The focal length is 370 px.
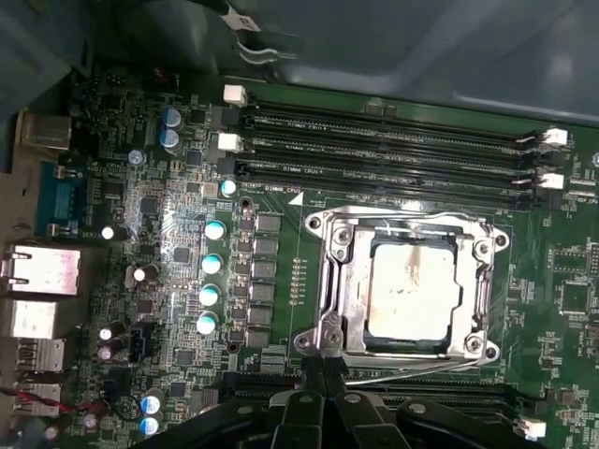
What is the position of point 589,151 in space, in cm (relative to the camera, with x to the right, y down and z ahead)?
(15.2, -4.1, 19.2)

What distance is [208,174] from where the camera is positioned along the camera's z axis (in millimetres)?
170

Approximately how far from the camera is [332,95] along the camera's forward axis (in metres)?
0.175

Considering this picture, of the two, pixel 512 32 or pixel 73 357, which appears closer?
pixel 512 32

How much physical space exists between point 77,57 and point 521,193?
0.197 m

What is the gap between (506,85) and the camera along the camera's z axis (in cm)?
15.7

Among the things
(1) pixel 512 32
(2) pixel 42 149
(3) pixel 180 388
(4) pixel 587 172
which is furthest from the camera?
(4) pixel 587 172

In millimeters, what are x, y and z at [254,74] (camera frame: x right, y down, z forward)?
(-21, -71, 169)

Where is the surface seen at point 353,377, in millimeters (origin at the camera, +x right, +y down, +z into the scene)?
(26, 71, 176)

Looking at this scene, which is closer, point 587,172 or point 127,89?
point 127,89

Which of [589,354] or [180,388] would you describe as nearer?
[180,388]

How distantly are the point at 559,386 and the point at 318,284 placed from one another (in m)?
0.139

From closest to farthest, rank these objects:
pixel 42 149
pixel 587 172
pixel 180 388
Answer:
pixel 42 149, pixel 180 388, pixel 587 172

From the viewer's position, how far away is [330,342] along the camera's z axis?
0.172 metres

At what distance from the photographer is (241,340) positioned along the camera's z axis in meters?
0.171

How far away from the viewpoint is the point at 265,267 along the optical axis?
0.166 metres

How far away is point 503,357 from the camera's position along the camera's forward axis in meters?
0.187

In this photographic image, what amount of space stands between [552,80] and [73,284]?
0.205m

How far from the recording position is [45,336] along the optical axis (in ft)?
0.444

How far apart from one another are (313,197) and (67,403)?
0.139 m

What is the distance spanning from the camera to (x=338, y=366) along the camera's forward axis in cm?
14.5

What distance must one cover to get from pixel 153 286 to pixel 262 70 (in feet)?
0.357
